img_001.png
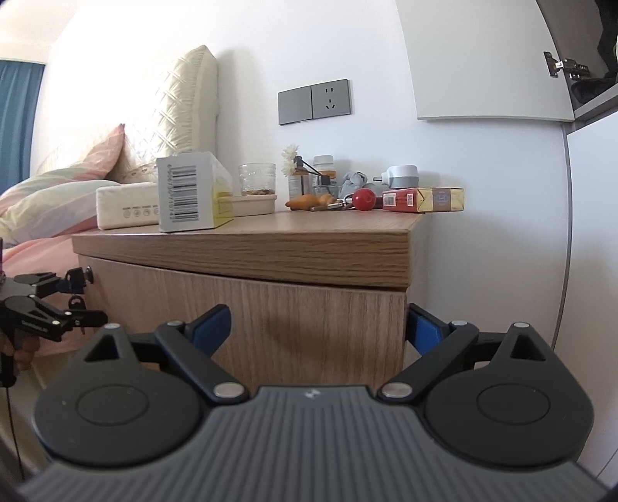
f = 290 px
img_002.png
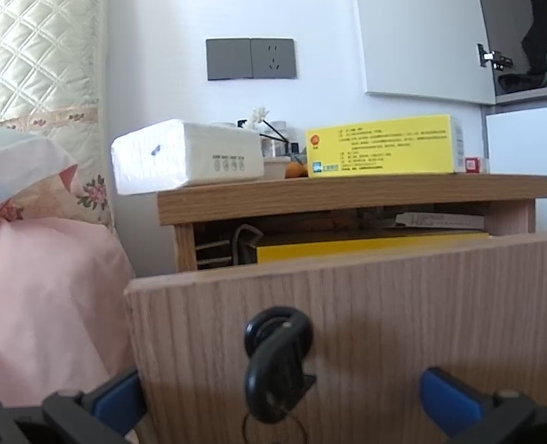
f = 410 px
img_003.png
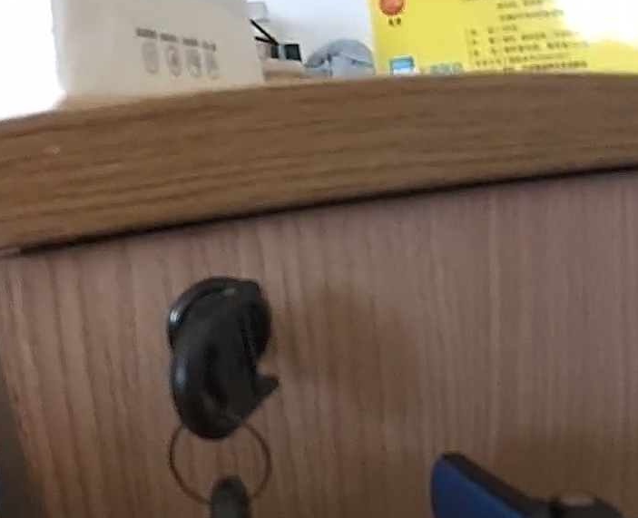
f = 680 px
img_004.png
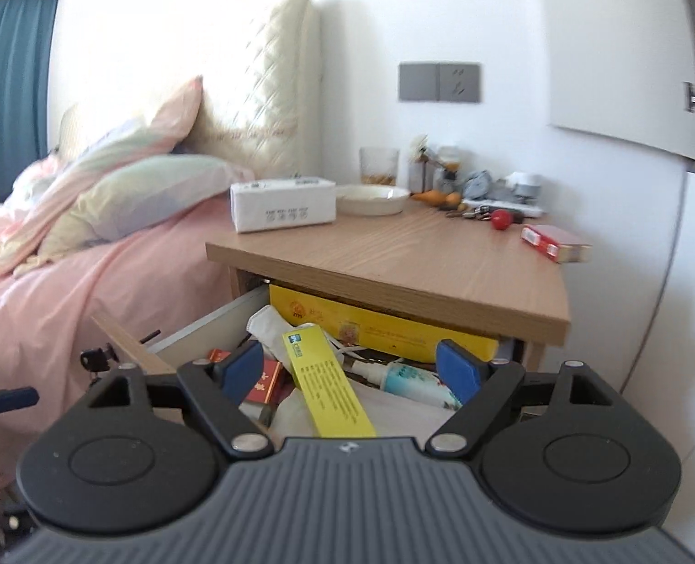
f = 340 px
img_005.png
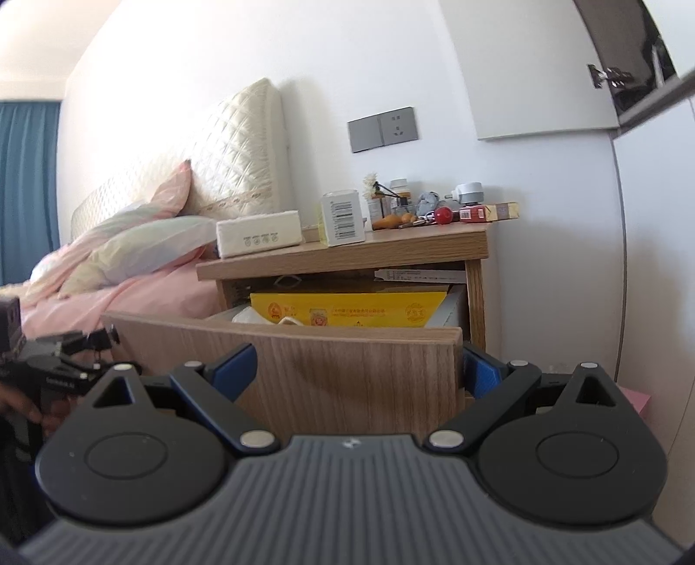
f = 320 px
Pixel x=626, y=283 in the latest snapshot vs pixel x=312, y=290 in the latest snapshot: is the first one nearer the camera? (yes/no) no
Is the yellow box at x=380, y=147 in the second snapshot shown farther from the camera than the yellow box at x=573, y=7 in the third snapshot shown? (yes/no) yes
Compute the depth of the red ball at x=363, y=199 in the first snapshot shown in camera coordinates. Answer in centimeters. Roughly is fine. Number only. 37
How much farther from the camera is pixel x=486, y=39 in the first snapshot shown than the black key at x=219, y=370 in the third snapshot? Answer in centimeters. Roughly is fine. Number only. 29
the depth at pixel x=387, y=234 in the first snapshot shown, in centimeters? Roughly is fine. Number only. 12
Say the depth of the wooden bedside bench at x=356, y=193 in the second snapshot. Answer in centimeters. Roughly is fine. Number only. 32
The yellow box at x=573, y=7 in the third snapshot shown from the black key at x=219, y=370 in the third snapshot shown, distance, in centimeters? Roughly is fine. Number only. 19
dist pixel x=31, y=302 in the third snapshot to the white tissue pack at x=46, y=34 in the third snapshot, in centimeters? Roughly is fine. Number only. 7
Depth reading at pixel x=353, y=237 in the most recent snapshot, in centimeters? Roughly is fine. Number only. 33
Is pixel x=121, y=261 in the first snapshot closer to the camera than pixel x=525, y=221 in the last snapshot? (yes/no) yes
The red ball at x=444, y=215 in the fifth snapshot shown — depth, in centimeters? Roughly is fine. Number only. 51
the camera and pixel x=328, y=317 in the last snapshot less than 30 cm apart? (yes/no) no
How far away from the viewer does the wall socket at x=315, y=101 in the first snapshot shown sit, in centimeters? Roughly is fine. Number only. 60
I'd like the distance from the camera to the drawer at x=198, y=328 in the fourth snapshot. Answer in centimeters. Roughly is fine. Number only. 36
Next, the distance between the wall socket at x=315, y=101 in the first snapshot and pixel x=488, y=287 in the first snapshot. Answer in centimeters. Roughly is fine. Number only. 56
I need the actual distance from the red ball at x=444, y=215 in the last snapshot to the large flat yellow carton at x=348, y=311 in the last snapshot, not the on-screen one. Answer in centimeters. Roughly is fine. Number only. 24
